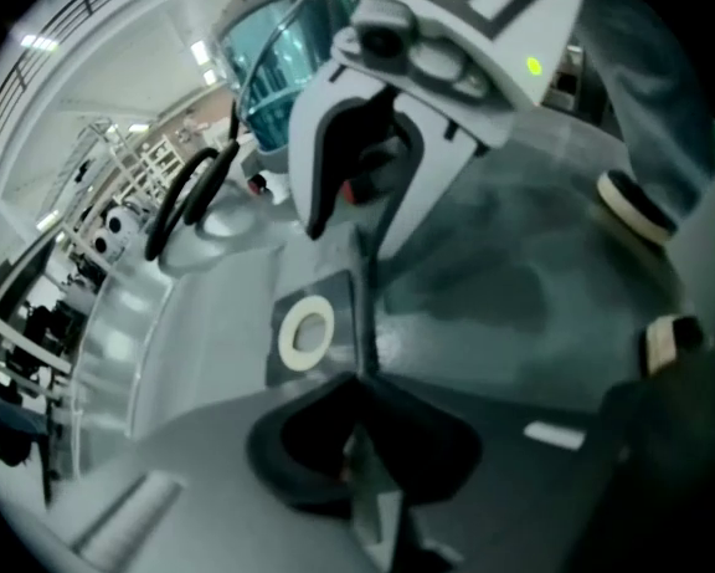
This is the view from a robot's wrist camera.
Question: What's the range from the camera to the dark square collar at (317,331)?
A. 15.3cm B. 64.0cm C. 7.5cm D. 31.4cm
Answer: A

Question: What's the range from the camera to the black hose at (191,205)?
A. 34.0cm B. 89.9cm C. 55.3cm D. 20.9cm
Answer: A

Question: What's the range from the camera to pixel (233,337)?
A. 12.1cm B. 8.4cm C. 17.3cm D. 24.9cm
Answer: C

